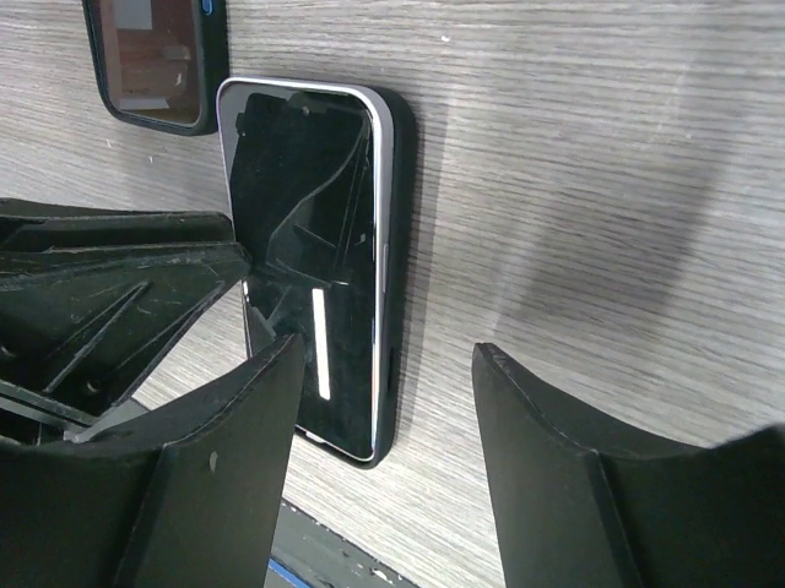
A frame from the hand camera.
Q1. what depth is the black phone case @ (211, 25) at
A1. Looks like 17.1 centimetres.

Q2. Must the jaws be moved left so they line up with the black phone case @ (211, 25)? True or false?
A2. True.

